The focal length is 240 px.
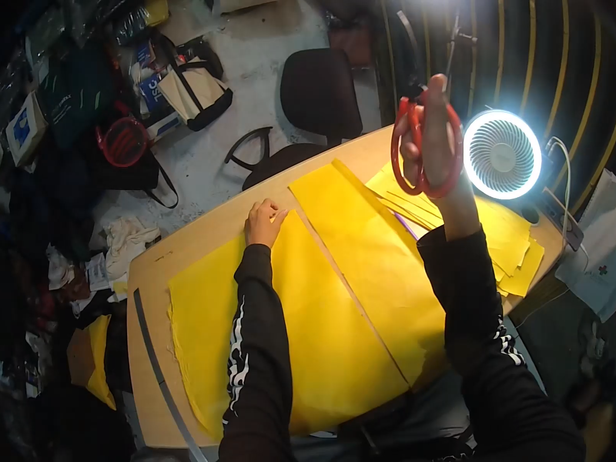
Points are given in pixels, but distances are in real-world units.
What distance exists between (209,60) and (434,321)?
3.822 ft

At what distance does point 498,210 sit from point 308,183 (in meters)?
0.45

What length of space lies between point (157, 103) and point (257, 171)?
62.5 cm

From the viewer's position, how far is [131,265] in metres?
0.63

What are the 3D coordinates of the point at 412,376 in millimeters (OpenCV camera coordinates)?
(160, 222, 287)

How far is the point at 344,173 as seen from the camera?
0.57 meters

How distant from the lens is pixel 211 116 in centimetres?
89.1

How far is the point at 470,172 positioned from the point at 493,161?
0.196 ft

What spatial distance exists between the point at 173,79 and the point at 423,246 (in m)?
1.01

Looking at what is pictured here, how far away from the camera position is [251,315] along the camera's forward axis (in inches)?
14.15

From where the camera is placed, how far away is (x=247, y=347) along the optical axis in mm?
317

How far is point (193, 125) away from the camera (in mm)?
835

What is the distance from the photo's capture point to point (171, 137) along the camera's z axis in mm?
939

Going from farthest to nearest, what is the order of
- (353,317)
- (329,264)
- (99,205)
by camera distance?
1. (99,205)
2. (329,264)
3. (353,317)

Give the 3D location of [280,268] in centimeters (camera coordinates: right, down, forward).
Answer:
(-5.3, 7.3, 45.3)

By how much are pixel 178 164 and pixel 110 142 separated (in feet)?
1.44

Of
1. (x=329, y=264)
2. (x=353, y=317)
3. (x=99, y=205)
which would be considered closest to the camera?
(x=353, y=317)

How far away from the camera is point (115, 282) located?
3.513 ft

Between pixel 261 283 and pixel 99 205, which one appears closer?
pixel 261 283

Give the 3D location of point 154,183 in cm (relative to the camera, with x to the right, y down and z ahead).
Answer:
(-81.8, -25.9, 105.6)

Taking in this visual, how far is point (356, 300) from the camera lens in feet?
1.26
